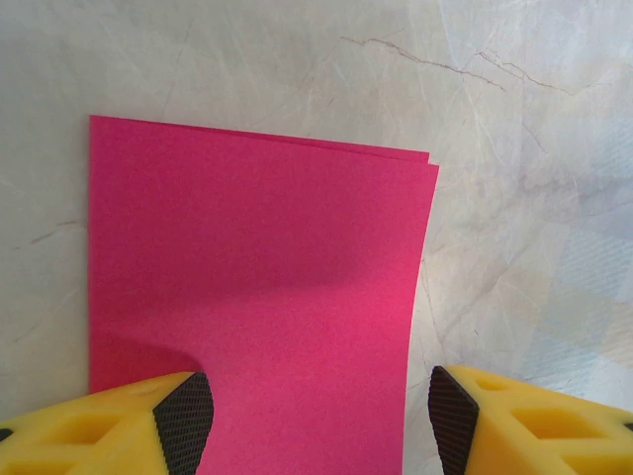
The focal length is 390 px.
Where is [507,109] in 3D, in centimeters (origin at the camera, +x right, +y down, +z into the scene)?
(7.0, -4.6, 13.7)

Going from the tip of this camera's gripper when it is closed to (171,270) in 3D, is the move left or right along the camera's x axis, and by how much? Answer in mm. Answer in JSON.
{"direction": "left", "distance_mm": 29}

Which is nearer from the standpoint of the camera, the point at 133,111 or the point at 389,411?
the point at 133,111

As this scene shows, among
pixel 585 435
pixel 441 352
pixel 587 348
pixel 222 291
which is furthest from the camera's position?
pixel 587 348

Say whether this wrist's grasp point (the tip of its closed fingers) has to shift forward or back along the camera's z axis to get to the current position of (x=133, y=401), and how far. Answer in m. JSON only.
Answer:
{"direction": "back", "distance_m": 0.021}

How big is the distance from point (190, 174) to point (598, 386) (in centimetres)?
39.3

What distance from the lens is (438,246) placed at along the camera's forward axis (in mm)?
134

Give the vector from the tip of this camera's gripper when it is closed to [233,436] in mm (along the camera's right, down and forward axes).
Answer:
(-21, 17, 9)

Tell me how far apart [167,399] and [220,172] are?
45 millimetres

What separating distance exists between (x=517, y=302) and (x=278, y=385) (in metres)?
0.135

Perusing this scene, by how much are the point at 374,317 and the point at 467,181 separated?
0.057 m

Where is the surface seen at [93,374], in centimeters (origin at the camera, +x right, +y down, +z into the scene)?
(-4.3, 2.7, 7.6)

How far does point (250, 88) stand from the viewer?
0.080 metres

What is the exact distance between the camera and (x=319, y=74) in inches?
3.48

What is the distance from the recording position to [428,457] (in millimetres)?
173

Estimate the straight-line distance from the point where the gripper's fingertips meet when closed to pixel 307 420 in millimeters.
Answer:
31

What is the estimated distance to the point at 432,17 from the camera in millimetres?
104

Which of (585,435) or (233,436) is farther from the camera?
(233,436)

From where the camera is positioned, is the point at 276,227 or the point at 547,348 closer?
the point at 276,227

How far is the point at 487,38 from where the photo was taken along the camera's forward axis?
12.0 cm

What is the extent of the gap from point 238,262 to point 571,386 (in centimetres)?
29.7

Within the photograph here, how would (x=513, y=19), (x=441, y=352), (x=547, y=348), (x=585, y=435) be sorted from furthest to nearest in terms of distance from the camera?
(x=547, y=348)
(x=441, y=352)
(x=513, y=19)
(x=585, y=435)

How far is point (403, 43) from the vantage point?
0.329 ft

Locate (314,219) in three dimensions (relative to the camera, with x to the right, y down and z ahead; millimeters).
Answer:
(1, -5, 98)

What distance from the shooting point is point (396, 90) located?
10.3 cm

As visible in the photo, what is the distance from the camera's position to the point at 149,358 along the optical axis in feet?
0.269

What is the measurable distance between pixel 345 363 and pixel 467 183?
7.4 cm
